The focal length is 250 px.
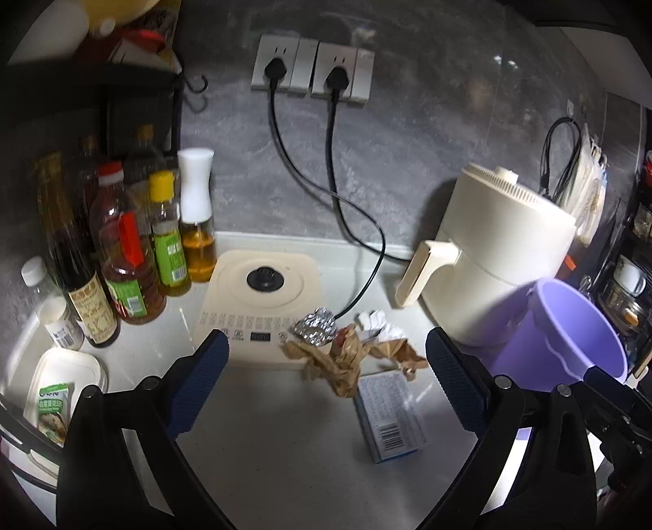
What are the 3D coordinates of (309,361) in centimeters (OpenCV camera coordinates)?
(-1.6, 10.3, 24.4)

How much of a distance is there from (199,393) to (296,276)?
1.056 ft

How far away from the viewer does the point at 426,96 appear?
328 mm

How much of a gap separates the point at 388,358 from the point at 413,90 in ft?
1.331

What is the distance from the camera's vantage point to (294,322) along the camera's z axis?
31.3 centimetres

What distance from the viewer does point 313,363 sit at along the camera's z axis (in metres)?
0.241

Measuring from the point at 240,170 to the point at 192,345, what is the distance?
0.895 feet

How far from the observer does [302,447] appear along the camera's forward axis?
0.655ft

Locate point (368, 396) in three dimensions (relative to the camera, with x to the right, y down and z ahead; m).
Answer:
(0.048, 0.146, 0.241)

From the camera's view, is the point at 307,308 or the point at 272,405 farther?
the point at 307,308

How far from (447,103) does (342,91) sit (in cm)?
19.0

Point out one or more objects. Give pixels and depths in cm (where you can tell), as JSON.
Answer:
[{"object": "cream cooktop", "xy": [261, 302], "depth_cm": 33.3}, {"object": "flat blue-and-white box", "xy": [389, 412], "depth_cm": 22.5}, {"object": "crumpled foil ball", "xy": [315, 328], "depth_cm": 26.3}, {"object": "cream air fryer", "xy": [497, 261], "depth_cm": 27.2}, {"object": "purple bin", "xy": [567, 330]}, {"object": "lidded white container", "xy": [62, 365]}]

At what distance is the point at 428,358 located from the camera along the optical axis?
0.104m

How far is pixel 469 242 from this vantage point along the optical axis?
31.2 cm

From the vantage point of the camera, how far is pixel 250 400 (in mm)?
236

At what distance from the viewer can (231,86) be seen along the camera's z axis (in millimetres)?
288

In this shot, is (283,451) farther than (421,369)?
No

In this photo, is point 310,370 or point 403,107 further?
point 403,107
